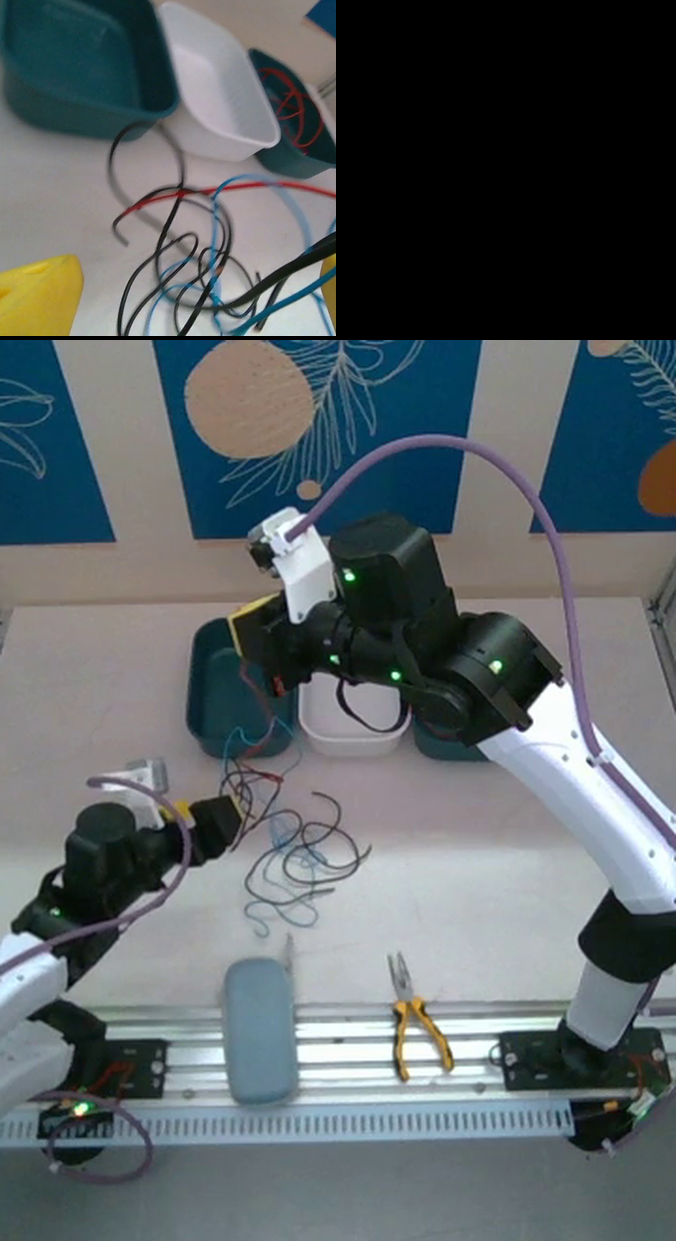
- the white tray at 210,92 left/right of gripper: Right.
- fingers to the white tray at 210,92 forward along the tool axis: 16 inches.
